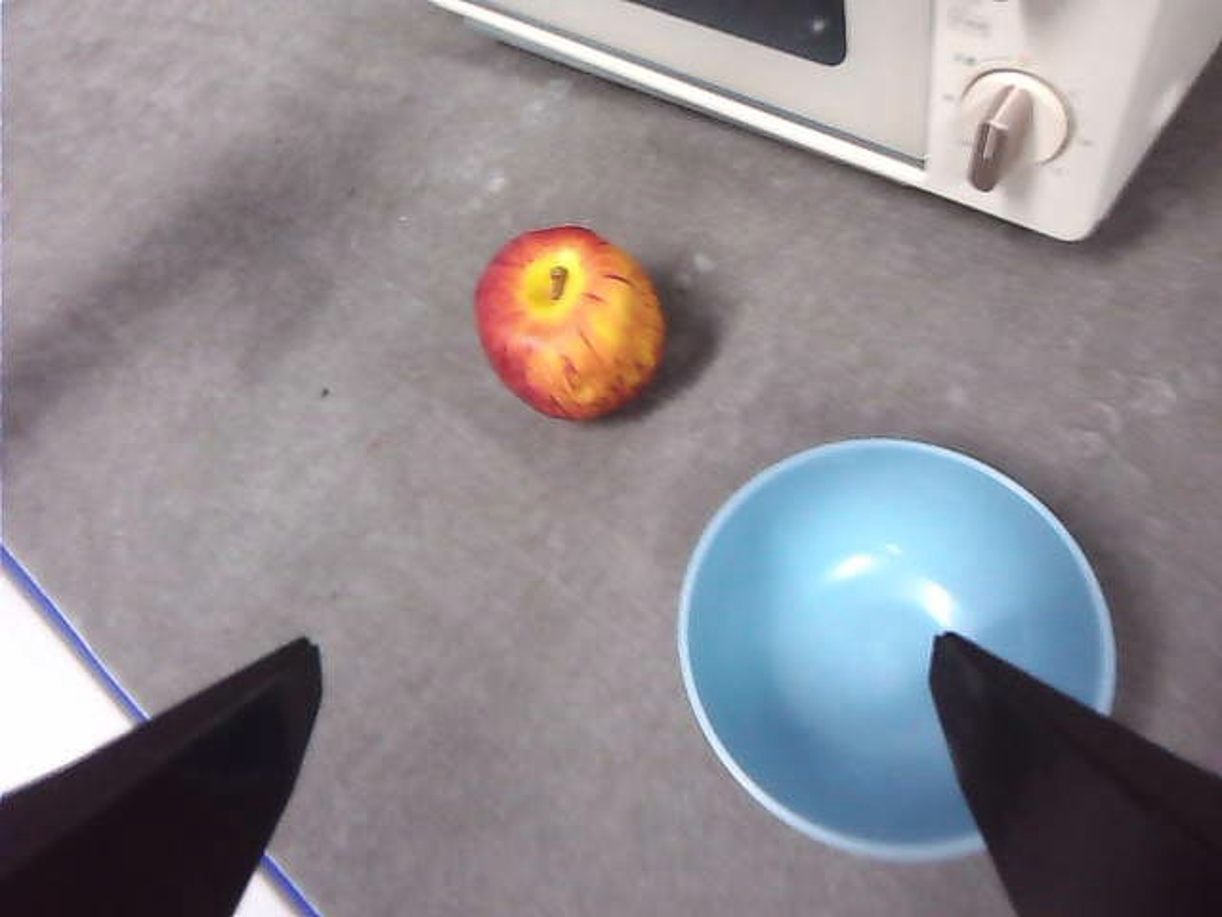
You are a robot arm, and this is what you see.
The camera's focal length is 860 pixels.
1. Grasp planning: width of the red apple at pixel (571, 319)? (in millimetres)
78
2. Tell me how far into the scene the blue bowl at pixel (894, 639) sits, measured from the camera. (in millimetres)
299
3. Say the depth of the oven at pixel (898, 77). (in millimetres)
308
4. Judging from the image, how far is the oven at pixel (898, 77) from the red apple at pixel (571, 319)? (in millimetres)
145
